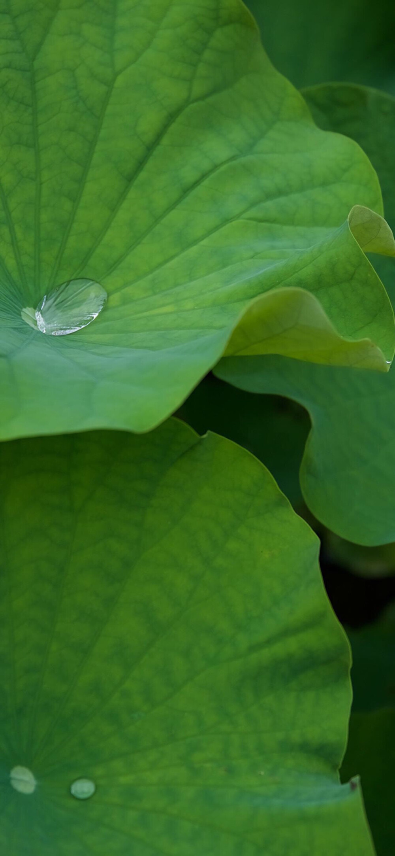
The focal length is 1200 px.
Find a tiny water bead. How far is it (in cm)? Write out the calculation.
Pixel: (66, 307)
Endpoints: (26, 323), (105, 291)
Apparent size = sqrt((105 - 26)^2 + (323 - 291)^2) = 85 px
Real size ≈ 3.3 cm
Distance = focal length * real size / apparent size = 1200 * 3.3 / 85 = 46.6 cm
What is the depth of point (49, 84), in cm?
48.1
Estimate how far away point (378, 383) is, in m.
0.521
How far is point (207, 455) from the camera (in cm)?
44.2
